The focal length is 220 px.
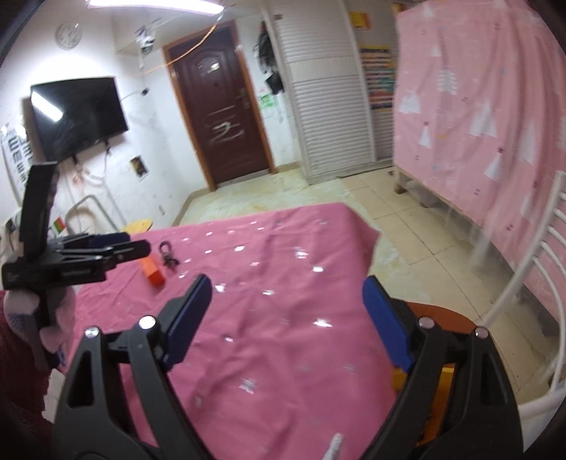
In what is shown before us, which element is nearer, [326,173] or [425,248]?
[425,248]

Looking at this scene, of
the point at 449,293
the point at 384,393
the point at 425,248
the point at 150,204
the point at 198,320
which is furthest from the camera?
the point at 150,204

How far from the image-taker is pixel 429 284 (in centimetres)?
95.2

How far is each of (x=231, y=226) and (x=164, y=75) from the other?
2695 millimetres

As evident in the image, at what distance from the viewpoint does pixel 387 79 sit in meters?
1.71

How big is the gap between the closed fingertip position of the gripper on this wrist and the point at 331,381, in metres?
0.10

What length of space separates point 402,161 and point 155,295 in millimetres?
1712

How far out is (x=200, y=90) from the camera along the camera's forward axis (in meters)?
2.12

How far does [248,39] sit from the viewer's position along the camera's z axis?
1.79 metres

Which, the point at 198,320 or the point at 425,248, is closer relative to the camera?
the point at 198,320

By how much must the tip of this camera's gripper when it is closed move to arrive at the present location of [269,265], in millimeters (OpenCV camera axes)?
(-23, 19, 156)

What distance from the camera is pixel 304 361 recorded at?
6.63 inches

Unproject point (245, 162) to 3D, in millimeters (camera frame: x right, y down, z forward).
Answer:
(-521, -781, 2678)

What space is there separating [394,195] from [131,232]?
195.7cm

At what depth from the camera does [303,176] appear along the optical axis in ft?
8.01

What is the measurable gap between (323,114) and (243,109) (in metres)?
1.05

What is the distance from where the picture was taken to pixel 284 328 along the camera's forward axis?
7.98 inches

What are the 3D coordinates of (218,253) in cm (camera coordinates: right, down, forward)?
(-10.8, 4.8, 33.4)

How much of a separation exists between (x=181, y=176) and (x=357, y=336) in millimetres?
2896

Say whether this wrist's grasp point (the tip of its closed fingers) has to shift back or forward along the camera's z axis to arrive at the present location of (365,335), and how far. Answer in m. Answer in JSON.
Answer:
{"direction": "forward", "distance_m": 0.046}

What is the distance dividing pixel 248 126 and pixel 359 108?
132.5 cm

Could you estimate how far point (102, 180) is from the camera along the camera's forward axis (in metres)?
1.13

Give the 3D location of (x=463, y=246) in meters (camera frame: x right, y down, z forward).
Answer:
(1.129, 0.148, 1.043)

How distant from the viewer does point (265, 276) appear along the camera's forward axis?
270mm

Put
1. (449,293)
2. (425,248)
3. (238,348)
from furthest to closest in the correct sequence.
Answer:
(425,248)
(449,293)
(238,348)

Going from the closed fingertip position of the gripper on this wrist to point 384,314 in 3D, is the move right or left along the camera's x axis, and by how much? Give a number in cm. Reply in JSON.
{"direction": "right", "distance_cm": 4.3}

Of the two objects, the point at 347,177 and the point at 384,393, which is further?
the point at 347,177
